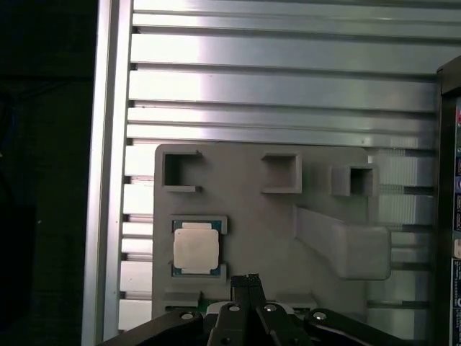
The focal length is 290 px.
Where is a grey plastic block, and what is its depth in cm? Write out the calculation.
Pixel: (356, 250)
Endpoints: (335, 272), (347, 224)
Size in the image = √((347 - 335)² + (272 - 224)²) = 49 px
Real size ≈ 2.7 cm
Depth = focal length · real size / size in the image = 290 · 2.7 / 49 = 16.0 cm
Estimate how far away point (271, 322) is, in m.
0.100
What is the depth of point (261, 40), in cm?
30.2
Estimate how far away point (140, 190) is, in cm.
29.9
